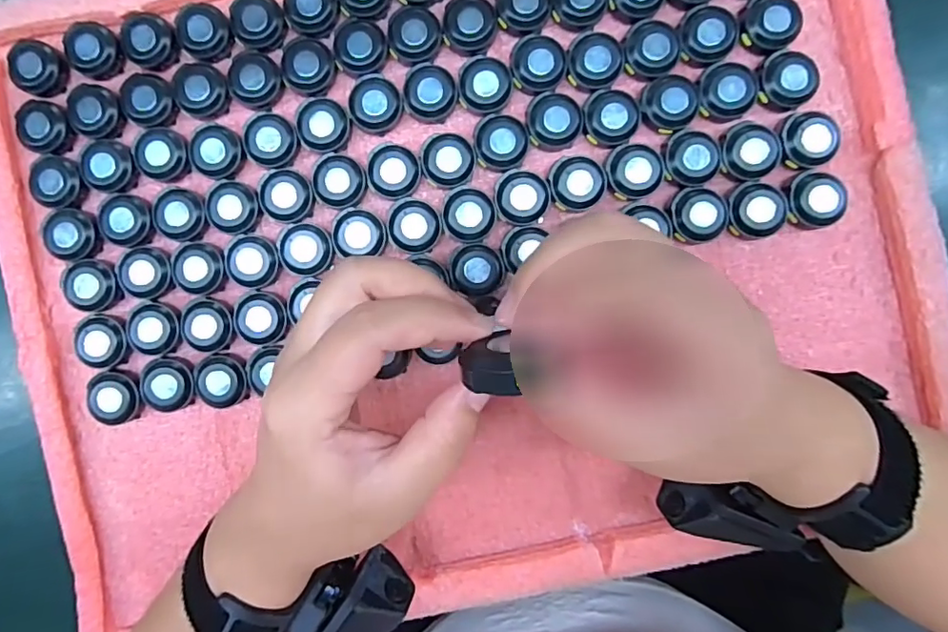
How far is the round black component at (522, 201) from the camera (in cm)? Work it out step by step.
Edge pixels: (495, 197), (549, 197)
Physical size ≈ 3.0 cm
Size in pixels = 549 - 495 = 54 px
Focal length ≈ 540 px
Depth = focal length × physical size / size in pixels = 540 × 3.0 / 54 = 30.0 cm
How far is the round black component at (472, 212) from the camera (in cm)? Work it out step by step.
Edge pixels: (469, 188), (469, 242)
Physical size ≈ 2.9 cm
Size in pixels = 242 - 188 = 54 px
Depth = focal length × physical size / size in pixels = 540 × 2.9 / 54 = 29.0 cm
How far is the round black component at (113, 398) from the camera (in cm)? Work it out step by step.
Edge pixels: (113, 371), (113, 425)
Physical size ≈ 3.0 cm
Size in pixels = 425 - 371 = 54 px
Depth = focal length × physical size / size in pixels = 540 × 3.0 / 54 = 30.0 cm
